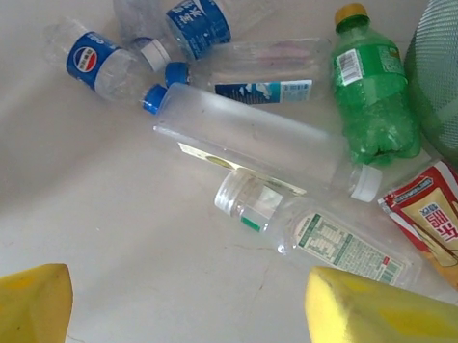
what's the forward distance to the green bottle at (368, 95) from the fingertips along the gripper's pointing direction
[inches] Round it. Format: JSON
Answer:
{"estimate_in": 10}
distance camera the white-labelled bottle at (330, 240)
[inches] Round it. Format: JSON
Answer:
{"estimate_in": 11}
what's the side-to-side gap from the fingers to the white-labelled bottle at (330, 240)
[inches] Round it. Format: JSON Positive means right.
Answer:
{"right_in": 4}
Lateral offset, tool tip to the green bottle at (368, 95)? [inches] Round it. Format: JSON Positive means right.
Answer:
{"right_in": 6}
